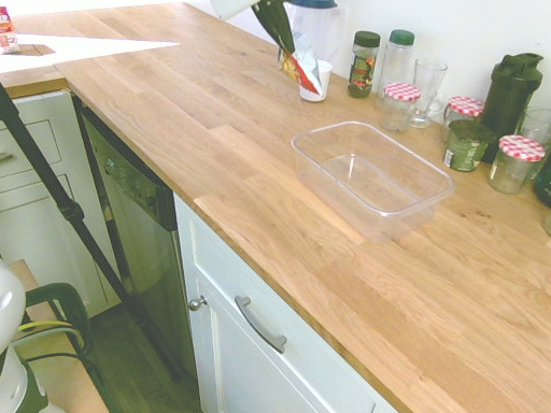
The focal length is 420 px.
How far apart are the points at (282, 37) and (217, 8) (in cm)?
12.9
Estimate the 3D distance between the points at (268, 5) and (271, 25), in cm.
3.2
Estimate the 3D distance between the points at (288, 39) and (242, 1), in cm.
9.6
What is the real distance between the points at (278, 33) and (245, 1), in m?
0.072
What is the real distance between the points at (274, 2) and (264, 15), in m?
0.031
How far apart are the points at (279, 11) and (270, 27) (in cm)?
3.1
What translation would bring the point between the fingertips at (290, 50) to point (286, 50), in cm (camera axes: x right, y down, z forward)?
-0.5, 0.4, -1.1
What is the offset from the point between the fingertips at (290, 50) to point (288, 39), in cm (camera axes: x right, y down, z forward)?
-0.1, -1.3, -1.6
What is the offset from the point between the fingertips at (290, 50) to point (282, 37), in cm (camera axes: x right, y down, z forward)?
-1.2, -1.4, -2.4
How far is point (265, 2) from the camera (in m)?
0.697
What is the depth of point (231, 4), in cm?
72.1
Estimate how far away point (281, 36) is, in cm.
72.4
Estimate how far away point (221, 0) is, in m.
0.726
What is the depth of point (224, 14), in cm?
74.2
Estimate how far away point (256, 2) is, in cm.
71.1
